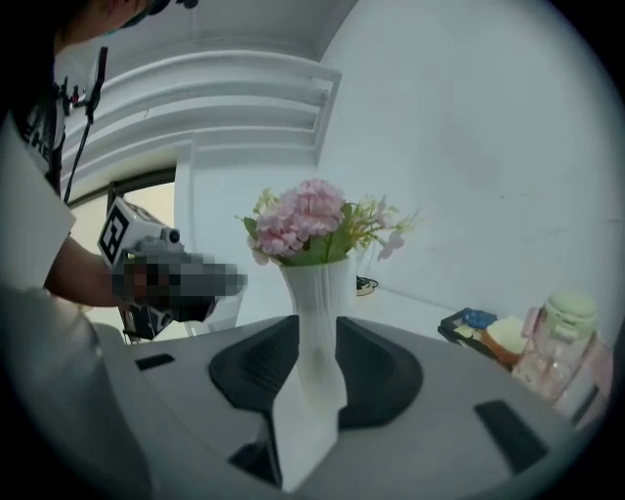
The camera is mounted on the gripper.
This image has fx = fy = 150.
[request] Let me know the depth of pixel (324, 131). Give it in centimeters. Leave out the unit.
[reply] 89.6
[request] Not the pixel distance, the real one: how far is pixel (324, 131) from pixel (385, 144), in centimeters? Leave out the unit.
[reply] 62.9
[request] Length of the straight line joining pixel (389, 280) and pixel (371, 275), in centimeters? Leave out the unit.
[reply] 10.9
[request] Which of these is closer to the viewer: pixel (385, 144) or pixel (371, 275)?
[reply] pixel (385, 144)
[request] How far apart, point to point, are pixel (392, 120) and pixel (424, 308), in centimeters? Leave out the unit.
[reply] 68.1
